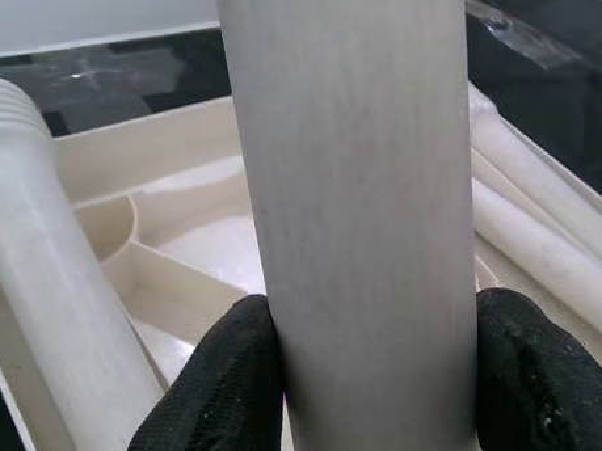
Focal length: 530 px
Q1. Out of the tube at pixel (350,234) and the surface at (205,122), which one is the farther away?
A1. the surface at (205,122)

